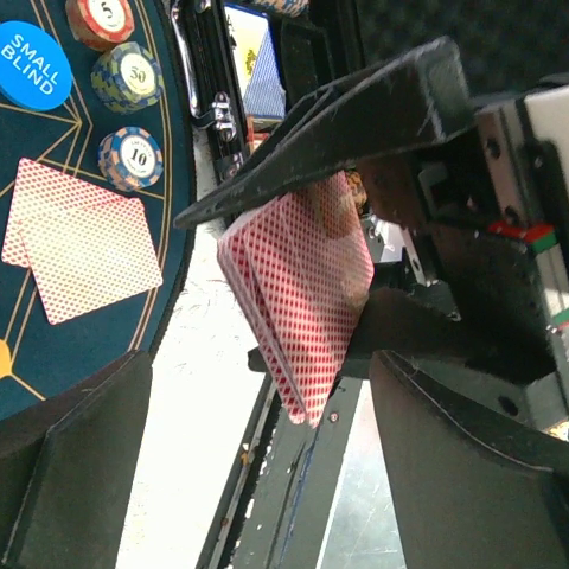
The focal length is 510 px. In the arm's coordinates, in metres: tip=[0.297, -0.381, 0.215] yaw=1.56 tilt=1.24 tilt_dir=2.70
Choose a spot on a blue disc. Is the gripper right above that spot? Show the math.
Blue disc: pixel (29, 68)
Going straight down, the gripper lands at: (262, 354)
Gap right in the picture ≈ 0.004 m
Gap up in the picture ≈ 0.169 m
Picture right, in the arm's axes = (cos(yaw), sin(yaw)) = (cos(1.56), sin(1.56)) = (0.011, 1.000)
Picture up, in the arm's axes = (-sin(yaw), cos(yaw)) = (-1.000, 0.011)
Move = gap right × picture right + gap up × picture up = 0.004 × (0.011, 1.000) + 0.169 × (-1.000, 0.011) = (-0.169, 0.006) m
New position = tip + move = (0.297, -0.381) + (-0.169, 0.006) = (0.128, -0.375) m
Length of the move = √((-0.169)² + 0.006²) = 0.169 m
Lined up (within 0.02 m)? 0.169 ≥ 0.02, so no
